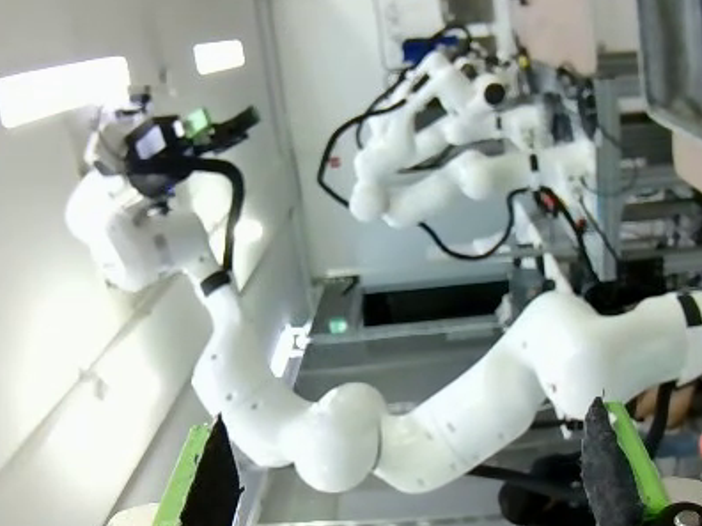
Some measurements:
The camera's distance to the spot at (57, 149) comes out to 233 centimeters.
Between the spot at (302, 62) and the spot at (46, 247), the object deeper in the scene is the spot at (302, 62).
The distance between the lens and the spot at (75, 263) is 240 centimeters.
distance from the spot at (39, 378) to the spot at (302, 62) is roughly 428 centimeters
